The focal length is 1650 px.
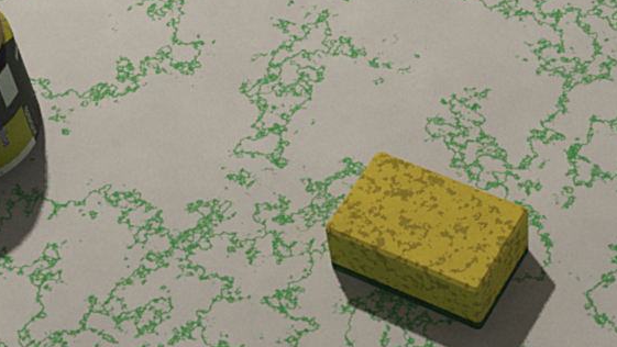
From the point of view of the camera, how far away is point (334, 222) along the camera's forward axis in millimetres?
880

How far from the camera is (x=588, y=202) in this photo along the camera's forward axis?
91.7 cm

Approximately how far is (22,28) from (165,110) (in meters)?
0.123

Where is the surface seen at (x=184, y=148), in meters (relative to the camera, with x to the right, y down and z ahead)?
(-0.073, -0.015, 0.974)

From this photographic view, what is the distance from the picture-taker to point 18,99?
0.949 meters

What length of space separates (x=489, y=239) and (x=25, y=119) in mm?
286

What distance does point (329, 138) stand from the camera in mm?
966

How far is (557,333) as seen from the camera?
0.867 m

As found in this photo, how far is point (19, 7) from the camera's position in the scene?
1061 millimetres

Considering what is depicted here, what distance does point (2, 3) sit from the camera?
1.065 metres

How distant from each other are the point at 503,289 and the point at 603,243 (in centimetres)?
6.4

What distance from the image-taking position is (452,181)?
2.914 ft

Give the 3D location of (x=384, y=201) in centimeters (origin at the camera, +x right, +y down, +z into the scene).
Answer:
(4.1, 1.5, 88.5)

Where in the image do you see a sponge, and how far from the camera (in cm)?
(429,239), 86.6 cm

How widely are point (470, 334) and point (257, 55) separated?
24.1 cm
